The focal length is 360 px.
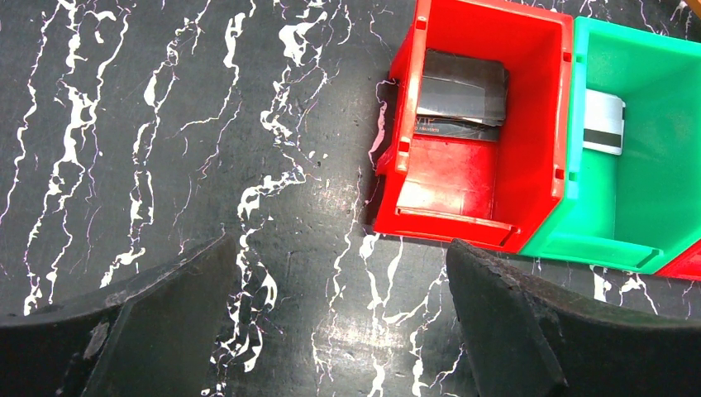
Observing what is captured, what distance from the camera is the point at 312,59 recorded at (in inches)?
12.56

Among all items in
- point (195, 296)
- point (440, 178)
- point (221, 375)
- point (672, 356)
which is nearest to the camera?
point (672, 356)

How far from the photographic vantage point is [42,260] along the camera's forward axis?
0.910ft

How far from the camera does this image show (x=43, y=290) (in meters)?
0.275

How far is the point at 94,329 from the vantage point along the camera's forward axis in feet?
0.219

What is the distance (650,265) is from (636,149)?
0.103 metres

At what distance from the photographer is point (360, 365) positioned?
0.294m

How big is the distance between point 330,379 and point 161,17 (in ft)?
1.115

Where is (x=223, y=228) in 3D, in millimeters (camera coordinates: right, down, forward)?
(-99, 22, 295)

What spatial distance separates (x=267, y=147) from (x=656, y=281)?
379mm

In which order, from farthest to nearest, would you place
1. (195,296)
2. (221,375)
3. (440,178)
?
1. (440,178)
2. (221,375)
3. (195,296)

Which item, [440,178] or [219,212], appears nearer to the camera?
[219,212]

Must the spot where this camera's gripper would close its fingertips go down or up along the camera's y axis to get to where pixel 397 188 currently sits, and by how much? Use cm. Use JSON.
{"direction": "up", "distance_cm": 2.7}

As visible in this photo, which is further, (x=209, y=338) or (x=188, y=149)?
(x=188, y=149)

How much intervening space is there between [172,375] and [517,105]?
0.309 metres

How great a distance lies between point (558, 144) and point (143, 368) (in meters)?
0.270

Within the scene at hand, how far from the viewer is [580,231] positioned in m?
0.325

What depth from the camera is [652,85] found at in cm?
30.8

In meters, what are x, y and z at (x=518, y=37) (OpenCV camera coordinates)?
(0.140, -0.132, 0.284)

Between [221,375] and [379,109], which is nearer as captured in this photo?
[221,375]

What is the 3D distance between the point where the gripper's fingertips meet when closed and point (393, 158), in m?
0.115

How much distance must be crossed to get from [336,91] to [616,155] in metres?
0.272

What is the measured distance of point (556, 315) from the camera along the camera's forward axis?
0.074 meters

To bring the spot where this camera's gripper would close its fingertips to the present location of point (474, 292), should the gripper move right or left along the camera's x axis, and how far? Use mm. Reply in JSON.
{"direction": "right", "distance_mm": 46}

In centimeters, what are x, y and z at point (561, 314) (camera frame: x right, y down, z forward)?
(4.5, 2.3, 7.3)

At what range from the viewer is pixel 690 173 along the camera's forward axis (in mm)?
265

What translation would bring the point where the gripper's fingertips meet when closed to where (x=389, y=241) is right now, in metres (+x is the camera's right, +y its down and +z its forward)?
(0.042, 0.017, 0.159)
